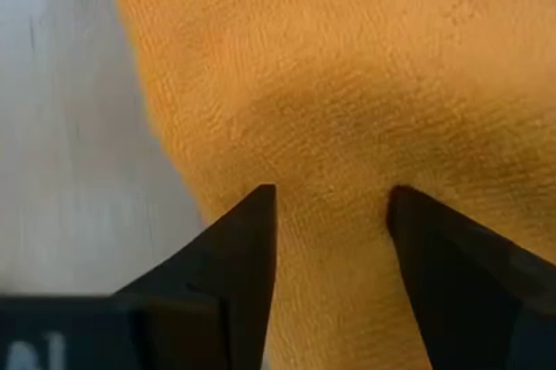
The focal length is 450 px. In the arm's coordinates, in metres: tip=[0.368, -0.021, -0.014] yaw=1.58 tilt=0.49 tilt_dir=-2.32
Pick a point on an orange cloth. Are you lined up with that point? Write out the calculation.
Orange cloth: pixel (462, 47)
Spot straight below the gripper: (336, 218)
Offset right in the picture ≈ 0.029 m
Offset up in the picture ≈ 0.041 m
Picture right, in the arm's axes = (cos(yaw), sin(yaw)) = (cos(1.58), sin(1.58)) = (-0.009, 1.000)
Picture up, in the arm's axes = (-sin(yaw), cos(yaw)) = (-1.000, -0.009)
Move = offset right × picture right + offset up × picture up = 0.029 × (-0.009, 1.000) + 0.041 × (-1.000, -0.009) = (-0.041, 0.029) m
Goal = tip + move = (0.368, -0.021) + (-0.041, 0.029) = (0.327, 0.008) m
Distance to move = √((-0.041)² + 0.029²) = 0.050 m
Lined up (within 0.02 m)? 0.050 ≥ 0.02, so no
